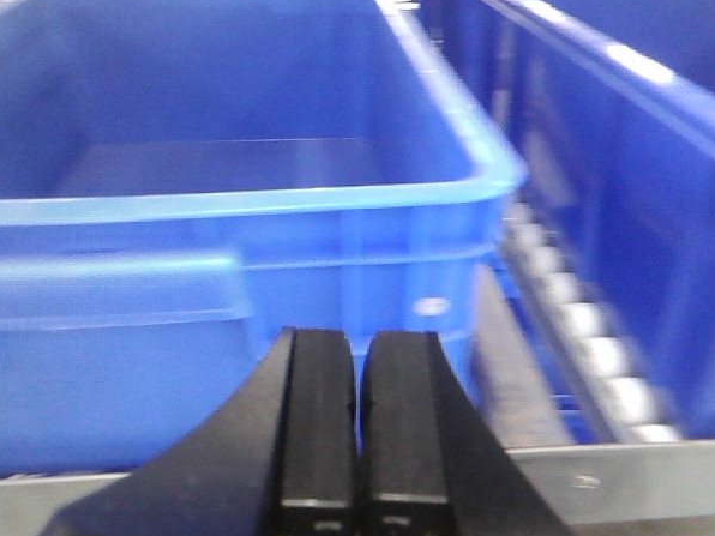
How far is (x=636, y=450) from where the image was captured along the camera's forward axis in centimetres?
30.2

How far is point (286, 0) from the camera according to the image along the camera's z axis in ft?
1.74

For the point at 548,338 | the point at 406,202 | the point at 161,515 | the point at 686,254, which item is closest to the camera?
the point at 161,515

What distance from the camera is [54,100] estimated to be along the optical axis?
0.51 metres

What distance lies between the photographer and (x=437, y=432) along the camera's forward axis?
0.09 metres

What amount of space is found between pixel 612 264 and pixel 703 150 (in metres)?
0.13

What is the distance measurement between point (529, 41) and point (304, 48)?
0.682 feet

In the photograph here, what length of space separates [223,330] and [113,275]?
5.2cm

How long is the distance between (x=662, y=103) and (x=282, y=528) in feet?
1.00

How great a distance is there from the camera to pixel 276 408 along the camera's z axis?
9.0 centimetres

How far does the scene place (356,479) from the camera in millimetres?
83

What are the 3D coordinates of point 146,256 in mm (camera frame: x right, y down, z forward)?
(-76, -4, 213)

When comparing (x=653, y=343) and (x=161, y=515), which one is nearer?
(x=161, y=515)

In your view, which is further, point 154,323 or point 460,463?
point 154,323

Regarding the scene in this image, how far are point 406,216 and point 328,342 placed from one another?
0.12 meters

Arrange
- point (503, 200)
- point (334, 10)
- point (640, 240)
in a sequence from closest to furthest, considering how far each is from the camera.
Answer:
1. point (503, 200)
2. point (640, 240)
3. point (334, 10)

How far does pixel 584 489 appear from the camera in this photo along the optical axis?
1.016 feet

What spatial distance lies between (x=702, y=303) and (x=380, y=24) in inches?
11.92

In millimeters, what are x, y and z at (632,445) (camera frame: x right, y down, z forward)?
(135, 87, 302)

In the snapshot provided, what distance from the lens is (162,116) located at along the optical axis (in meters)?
0.58

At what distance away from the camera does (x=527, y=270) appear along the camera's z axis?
0.49 metres

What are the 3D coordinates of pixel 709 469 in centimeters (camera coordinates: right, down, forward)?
(18.0, 10.3, 31.6)

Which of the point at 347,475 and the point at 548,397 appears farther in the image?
the point at 548,397
